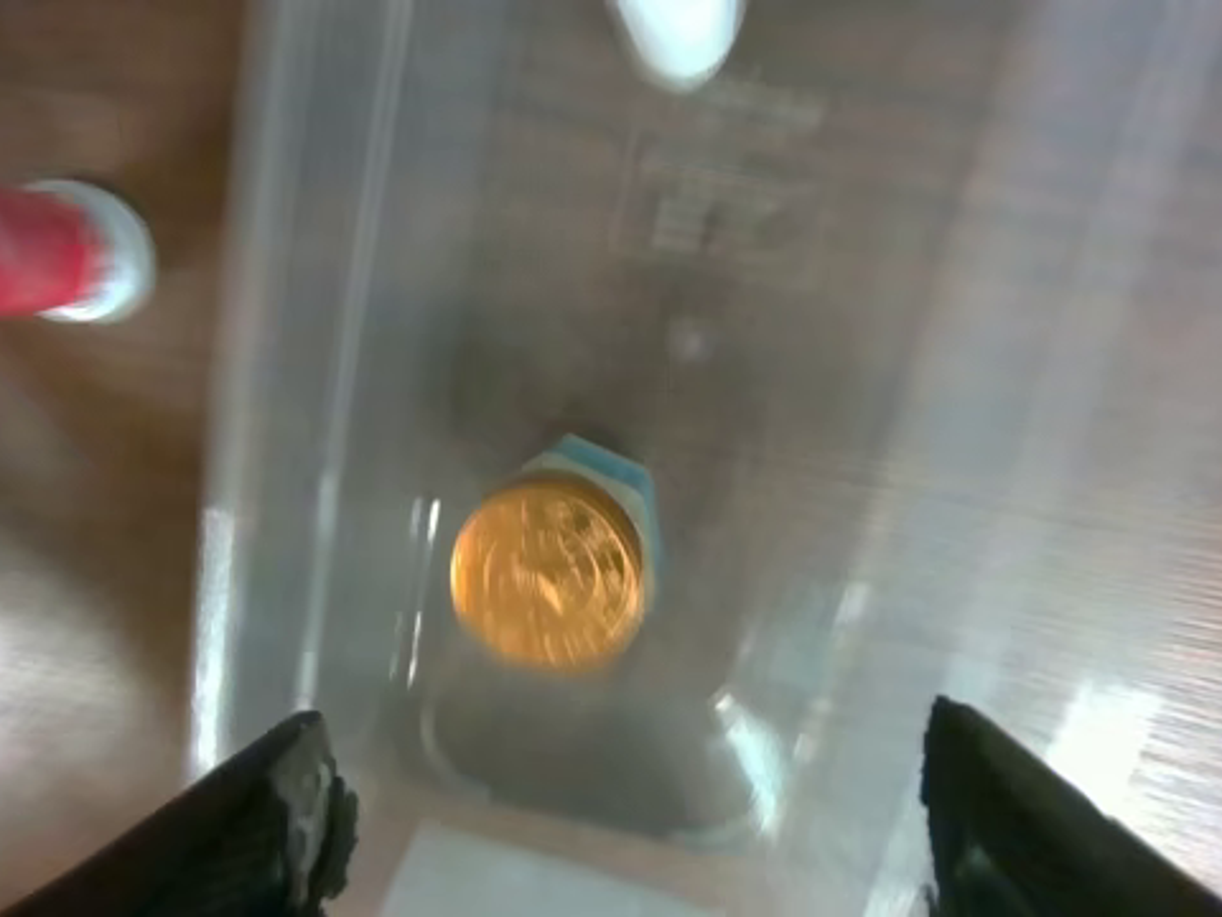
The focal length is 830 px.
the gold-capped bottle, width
The gold-capped bottle: about 0.04 metres.
